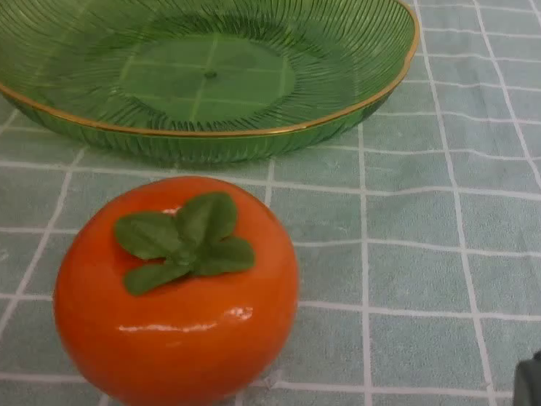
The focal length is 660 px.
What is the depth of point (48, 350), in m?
0.254
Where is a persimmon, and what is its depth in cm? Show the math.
Location: (177, 303)
Endpoints: (64, 344), (292, 244)
Span in the image = √((292 − 64)² + (344 − 244)²) = 249 px
Actual span ≈ 8.1 cm
Distance from the camera = focal length × actual span / span in the image = 660 × 8.1 / 249 = 21.5 cm
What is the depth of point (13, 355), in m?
0.251
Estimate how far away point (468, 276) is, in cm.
30.0
